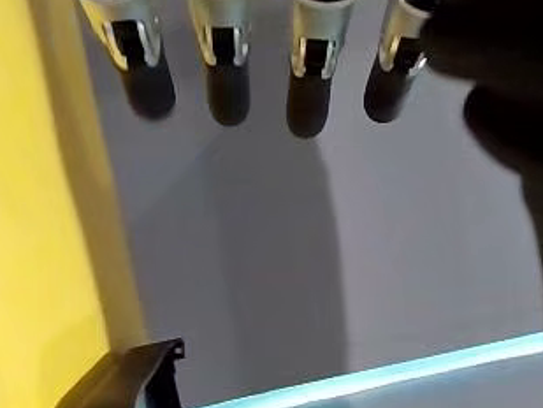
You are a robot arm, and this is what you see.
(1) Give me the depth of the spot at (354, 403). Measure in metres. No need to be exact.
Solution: 0.89 metres.
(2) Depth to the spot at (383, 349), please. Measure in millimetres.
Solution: Looks like 906 millimetres.
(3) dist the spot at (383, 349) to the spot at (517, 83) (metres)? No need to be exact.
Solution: Around 0.90 metres.
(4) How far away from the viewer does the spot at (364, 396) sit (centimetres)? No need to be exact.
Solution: It's about 89 centimetres away.
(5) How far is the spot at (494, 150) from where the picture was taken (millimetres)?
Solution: The depth is 76 millimetres.
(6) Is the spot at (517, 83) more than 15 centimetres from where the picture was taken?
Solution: No
